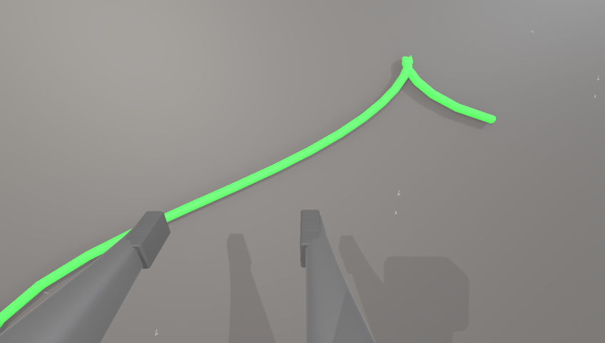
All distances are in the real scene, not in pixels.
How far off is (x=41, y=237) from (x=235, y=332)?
0.385ft

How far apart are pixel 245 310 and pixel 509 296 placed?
0.180 metres

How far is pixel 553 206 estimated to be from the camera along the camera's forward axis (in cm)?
19.8

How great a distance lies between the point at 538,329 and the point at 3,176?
1.131ft

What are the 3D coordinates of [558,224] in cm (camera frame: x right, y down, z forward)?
(18.0, 3.7, 19.9)

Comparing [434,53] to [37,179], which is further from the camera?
[434,53]

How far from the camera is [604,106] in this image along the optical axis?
0.652 feet

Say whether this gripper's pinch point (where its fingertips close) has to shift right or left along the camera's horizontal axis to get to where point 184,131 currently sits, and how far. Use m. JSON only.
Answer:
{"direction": "left", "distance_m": 0.040}

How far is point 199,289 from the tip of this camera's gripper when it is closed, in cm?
8.2

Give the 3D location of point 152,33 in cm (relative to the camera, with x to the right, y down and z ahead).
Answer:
(-8.0, -7.3, 15.1)

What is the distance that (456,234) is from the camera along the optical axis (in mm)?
187

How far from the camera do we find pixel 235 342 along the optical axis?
0.169 meters

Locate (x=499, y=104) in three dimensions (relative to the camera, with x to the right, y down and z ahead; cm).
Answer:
(13.0, -4.4, 18.6)

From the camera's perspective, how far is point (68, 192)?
5.90 inches

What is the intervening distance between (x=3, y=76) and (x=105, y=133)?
0.177ft

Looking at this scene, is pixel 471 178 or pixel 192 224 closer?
pixel 192 224

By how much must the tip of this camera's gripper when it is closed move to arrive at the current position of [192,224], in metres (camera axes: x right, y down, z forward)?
(-0.036, 0.011, 0.054)

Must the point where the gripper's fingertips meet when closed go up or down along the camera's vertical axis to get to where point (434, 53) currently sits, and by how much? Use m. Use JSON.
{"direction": "up", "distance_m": 0.092}

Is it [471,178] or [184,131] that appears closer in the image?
[184,131]

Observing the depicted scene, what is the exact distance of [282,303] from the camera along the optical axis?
0.172 metres

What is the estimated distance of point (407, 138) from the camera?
177 mm

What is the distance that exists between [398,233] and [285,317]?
0.088 meters

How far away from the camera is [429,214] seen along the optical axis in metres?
0.183

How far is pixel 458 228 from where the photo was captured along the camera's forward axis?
0.187 meters

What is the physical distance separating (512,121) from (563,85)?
4.6 centimetres
